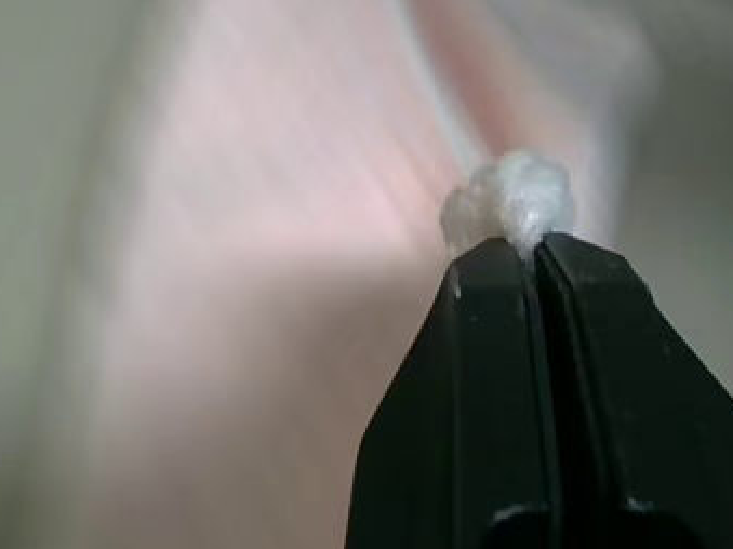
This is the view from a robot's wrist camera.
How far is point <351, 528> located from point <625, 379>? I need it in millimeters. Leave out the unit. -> 24
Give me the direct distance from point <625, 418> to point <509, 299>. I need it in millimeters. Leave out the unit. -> 16
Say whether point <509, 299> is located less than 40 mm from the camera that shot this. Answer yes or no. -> No.
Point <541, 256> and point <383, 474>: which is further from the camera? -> point <541, 256>
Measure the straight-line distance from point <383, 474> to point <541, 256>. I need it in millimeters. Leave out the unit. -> 31
